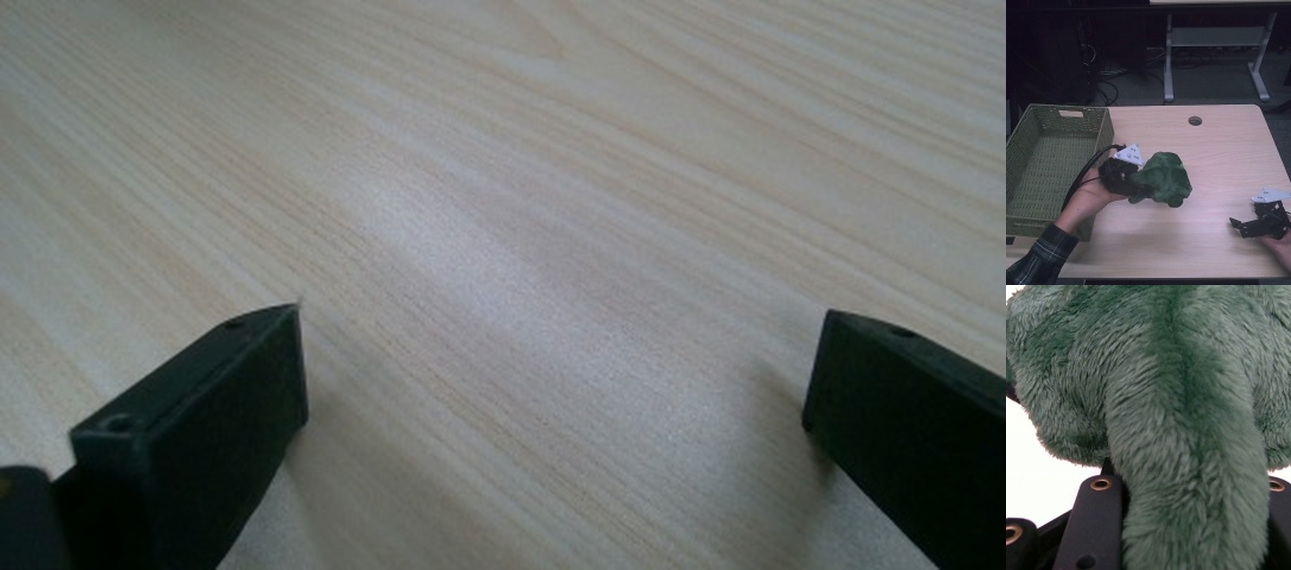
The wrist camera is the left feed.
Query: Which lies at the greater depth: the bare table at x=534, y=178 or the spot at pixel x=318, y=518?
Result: the bare table at x=534, y=178
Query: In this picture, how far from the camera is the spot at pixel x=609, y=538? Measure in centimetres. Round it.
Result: 9 cm
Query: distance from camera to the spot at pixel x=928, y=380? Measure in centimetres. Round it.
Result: 6 cm
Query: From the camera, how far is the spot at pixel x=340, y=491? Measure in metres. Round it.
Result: 0.09 m
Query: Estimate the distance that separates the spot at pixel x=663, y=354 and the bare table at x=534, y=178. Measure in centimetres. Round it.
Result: 5 cm
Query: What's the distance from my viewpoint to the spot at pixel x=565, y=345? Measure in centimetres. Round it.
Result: 10 cm
